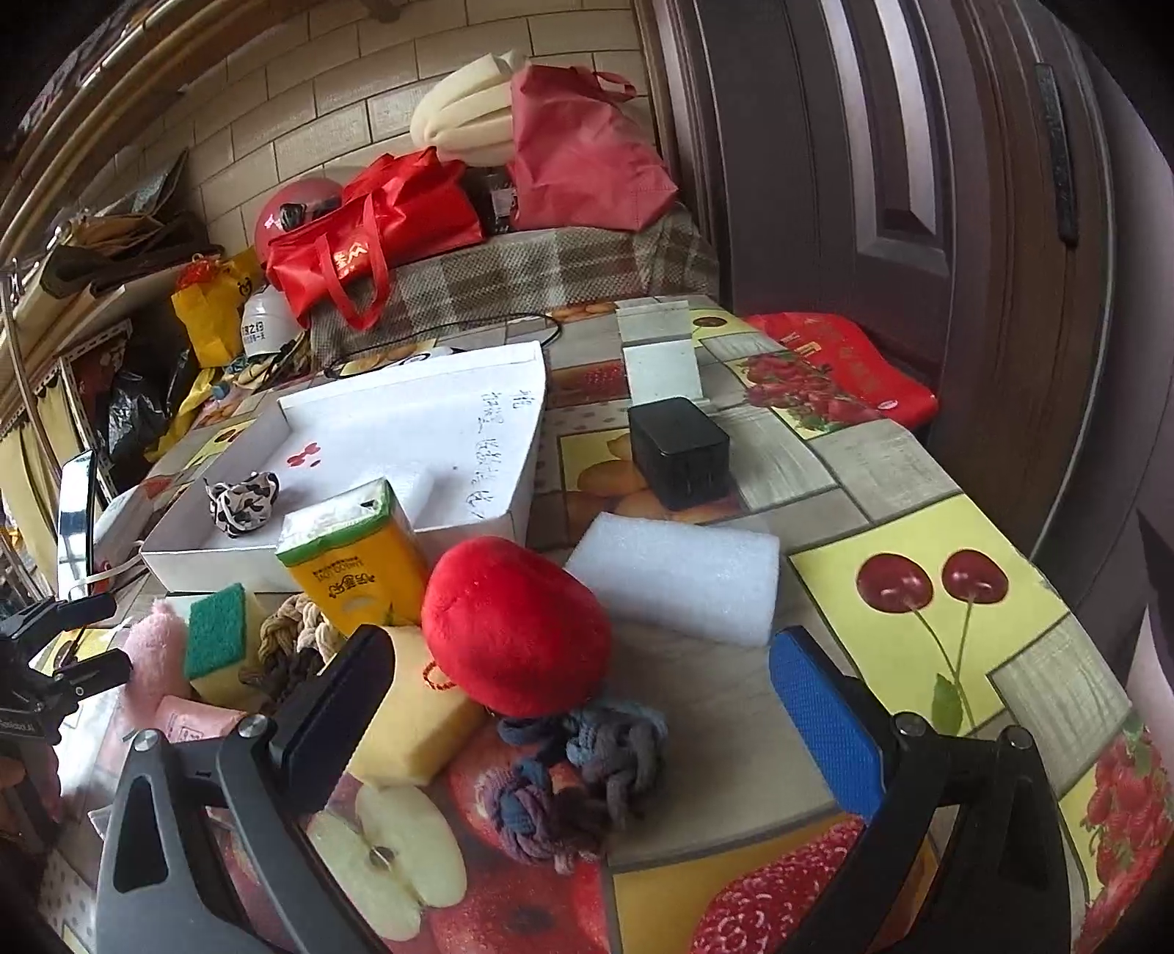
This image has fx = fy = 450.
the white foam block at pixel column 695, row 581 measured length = 8.8 centimeters.
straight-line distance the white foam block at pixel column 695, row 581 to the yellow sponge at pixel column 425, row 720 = 11.3 centimeters.
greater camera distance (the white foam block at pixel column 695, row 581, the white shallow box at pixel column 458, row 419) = The white shallow box.
